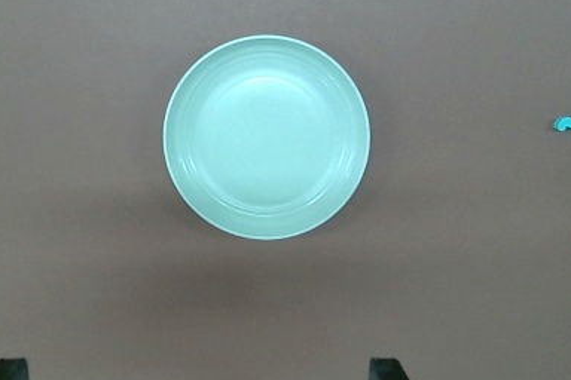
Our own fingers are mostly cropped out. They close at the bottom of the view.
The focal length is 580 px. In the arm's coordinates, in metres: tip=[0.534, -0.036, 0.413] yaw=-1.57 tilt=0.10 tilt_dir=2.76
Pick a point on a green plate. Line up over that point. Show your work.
Green plate: at (266, 131)
Spot straight below the gripper: (241, 141)
Gap right in the image ≈ 0.026 m
Gap up in the image ≈ 0.010 m
Image right, in the arm's axes = (cos(yaw), sin(yaw)) = (cos(-1.57), sin(-1.57)) = (0.001, -1.000)
Image up, in the arm's axes = (-sin(yaw), cos(yaw)) = (1.000, 0.001)
Move = gap right × image right + gap up × image up = 0.026 × (0.001, -1.000) + 0.010 × (1.000, 0.001) = (0.010, -0.026) m
Target = tip + move = (0.534, -0.036) + (0.010, -0.026) = (0.544, -0.062) m
Distance to move = √(0.010² + (-0.026)²) = 0.028 m
Lined up to begin with (within 0.02 m)? 0.028 ≥ 0.02, so no
